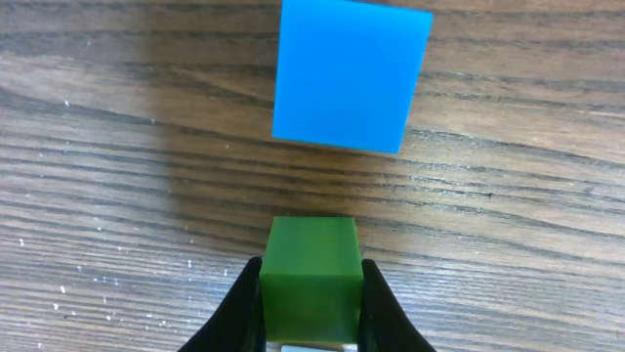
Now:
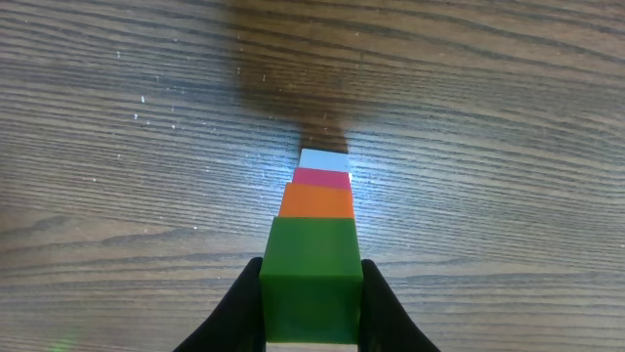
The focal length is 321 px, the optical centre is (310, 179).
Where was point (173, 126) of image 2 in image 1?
[108, 317]
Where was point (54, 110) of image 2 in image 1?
out of view
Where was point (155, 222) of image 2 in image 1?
out of view
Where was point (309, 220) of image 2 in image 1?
moved
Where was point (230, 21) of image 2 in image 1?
[174, 207]
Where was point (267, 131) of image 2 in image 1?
hidden
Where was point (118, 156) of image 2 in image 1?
[39, 345]
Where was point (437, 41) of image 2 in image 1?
[470, 236]
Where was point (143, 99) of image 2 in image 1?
[63, 288]
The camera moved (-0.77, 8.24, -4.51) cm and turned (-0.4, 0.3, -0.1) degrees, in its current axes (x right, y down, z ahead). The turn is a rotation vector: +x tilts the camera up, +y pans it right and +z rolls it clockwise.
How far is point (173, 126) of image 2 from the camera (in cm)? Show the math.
Same point in image 1: (108, 317)
Lens distortion: small
Corrected for the turn = (108, 317) rotated by (0.4, -0.3, 0.1) degrees = (106, 314)
Shift in y = 314 - 126 = 188 px
Pixels from centre = 314 - 179 = 135 px
Depth = (focal length * move down - pixels from centre * move ahead) / shift = (321 * 8.24 - 135 * (-4.51)) / 188 = (2645.04 - (-608.85)) / 188 = 3253.89 / 188 = 17.3 cm
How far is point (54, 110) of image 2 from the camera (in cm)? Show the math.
Same point in image 1: out of view, so can't triangulate
Estimated depth ≈ 17.1 cm
